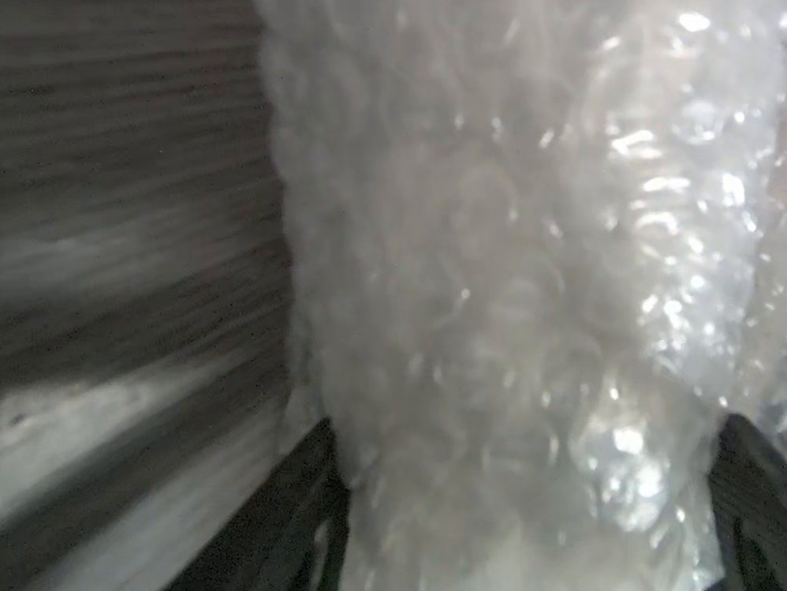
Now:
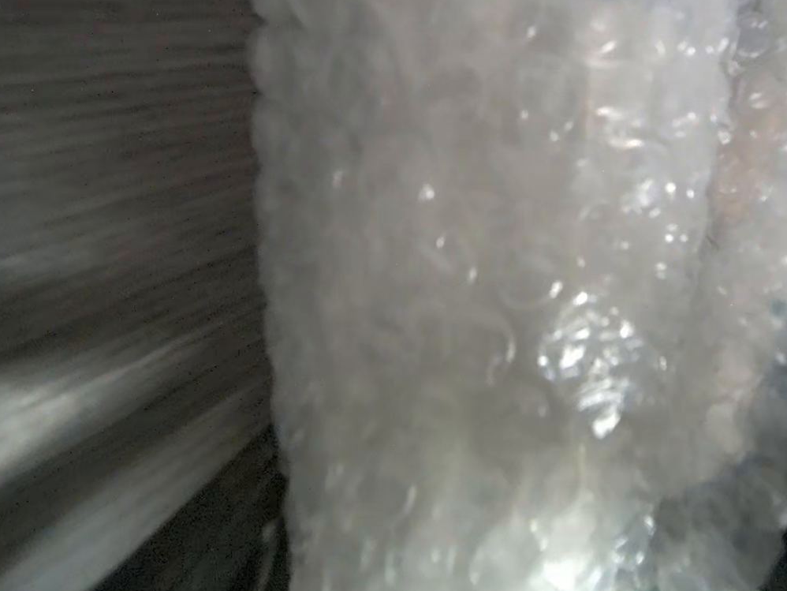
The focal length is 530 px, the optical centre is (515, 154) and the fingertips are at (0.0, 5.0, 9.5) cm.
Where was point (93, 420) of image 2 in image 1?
[145, 407]
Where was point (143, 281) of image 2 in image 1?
[190, 266]
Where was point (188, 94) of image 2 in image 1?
[234, 75]
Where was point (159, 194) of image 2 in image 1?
[204, 179]
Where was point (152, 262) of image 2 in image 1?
[199, 248]
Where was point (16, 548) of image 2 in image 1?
[82, 540]
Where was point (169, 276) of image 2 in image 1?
[216, 262]
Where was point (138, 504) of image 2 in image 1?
[202, 499]
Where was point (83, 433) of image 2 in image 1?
[136, 420]
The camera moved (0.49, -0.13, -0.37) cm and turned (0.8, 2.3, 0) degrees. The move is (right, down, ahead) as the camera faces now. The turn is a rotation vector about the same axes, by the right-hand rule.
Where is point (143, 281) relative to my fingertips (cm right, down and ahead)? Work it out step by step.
In image 1: (190, 266)
Lens distortion: small
Corrected for the turn = (190, 266) rotated by (-0.8, -2.3, 0) degrees = (159, 277)
Parallax in x = 159 - 143 = 16 px
Pixels from centre = 159 - 515 = -356 px
Depth = (focal length * move right - pixels from centre * move ahead) / parallax = (530 * 0.49 - (-356) * (-0.37)) / 16 = (259.7 - 131.72) / 16 = 127.98 / 16 = 8.0 cm
Right of the camera = (x - centre x) * depth / focal length = (143 - 515) * 8.0 / 530 = -5.6 cm
Down from the camera = (y - centre y) * depth / focal length = (281 - 154) * 8.0 / 530 = 1.9 cm
From the fingertips = (right, down, depth) - fingertips = (-5.6, 1.9, 8.0) - (0.0, 5.0, 9.5) = (-5.6, -3.1, -1.5) cm
Between the fingers? no
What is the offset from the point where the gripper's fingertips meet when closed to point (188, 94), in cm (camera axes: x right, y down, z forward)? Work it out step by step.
In image 1: (234, 75)
Lens distortion: small
Corrected for the turn = (234, 75) rotated by (-0.8, -2.3, 0) degrees = (207, 81)
Parallax in x = 207 - 188 = 19 px
Pixels from centre = 207 - 515 = -308 px
Depth = (focal length * move right - pixels from centre * move ahead) / parallax = (530 * 0.49 - (-308) * (-0.37)) / 19 = (259.7 - 113.96) / 19 = 145.74 / 19 = 7.7 cm
Right of the camera = (x - centre x) * depth / focal length = (188 - 515) * 7.7 / 530 = -4.8 cm
Down from the camera = (y - centre y) * depth / focal length = (94 - 154) * 7.7 / 530 = -0.9 cm
From the fingertips = (right, down, depth) - fingertips = (-4.8, -0.9, 7.7) - (0.0, 5.0, 9.5) = (-4.8, -5.9, -1.8) cm
Between the fingers? no
